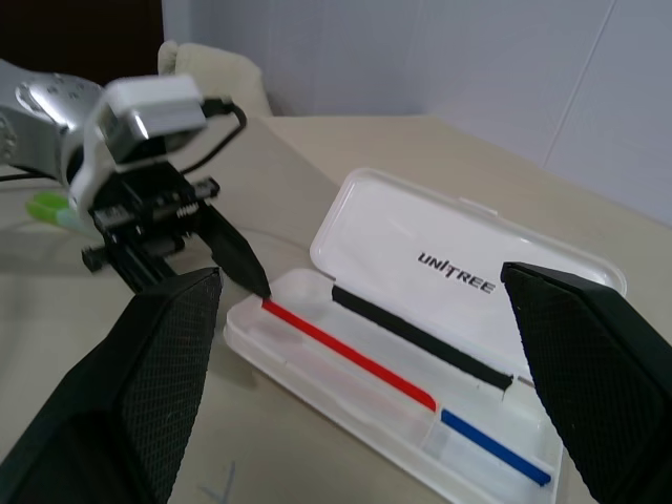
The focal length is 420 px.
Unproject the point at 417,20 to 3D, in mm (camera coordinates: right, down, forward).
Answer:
(170, -452, 803)

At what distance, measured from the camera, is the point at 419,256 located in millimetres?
277

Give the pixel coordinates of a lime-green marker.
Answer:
[48, 207]

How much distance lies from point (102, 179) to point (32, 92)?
2.95 inches

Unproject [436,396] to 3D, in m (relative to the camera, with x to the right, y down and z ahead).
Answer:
(0.062, 0.085, 0.241)

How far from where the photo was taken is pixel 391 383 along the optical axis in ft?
0.816

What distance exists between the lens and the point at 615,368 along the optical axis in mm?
63

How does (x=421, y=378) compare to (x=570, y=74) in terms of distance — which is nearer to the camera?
(x=421, y=378)

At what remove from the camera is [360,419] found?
0.218 m

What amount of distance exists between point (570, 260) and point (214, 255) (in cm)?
21.7

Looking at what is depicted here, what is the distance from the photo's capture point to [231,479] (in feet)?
0.637

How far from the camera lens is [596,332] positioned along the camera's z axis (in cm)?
6.7

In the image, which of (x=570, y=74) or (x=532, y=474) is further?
(x=570, y=74)

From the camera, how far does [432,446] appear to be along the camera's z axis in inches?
8.67

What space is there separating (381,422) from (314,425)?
3.7 cm

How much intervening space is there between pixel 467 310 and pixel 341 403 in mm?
95

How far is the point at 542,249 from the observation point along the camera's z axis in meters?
0.252

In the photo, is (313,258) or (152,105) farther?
(313,258)
